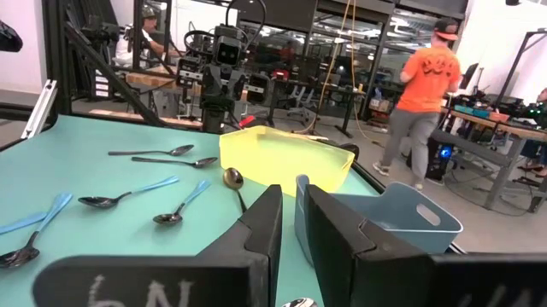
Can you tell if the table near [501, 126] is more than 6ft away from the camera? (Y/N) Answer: Y
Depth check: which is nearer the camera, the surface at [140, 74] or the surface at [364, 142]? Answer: the surface at [140, 74]
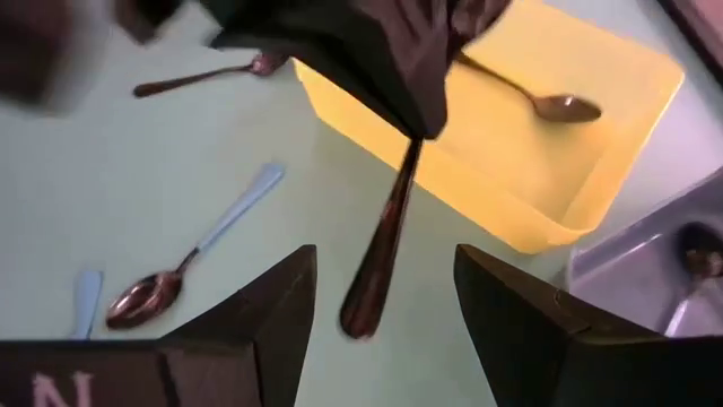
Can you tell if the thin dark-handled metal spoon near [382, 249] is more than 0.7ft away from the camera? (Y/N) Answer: N
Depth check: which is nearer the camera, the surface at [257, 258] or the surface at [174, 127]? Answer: the surface at [257, 258]
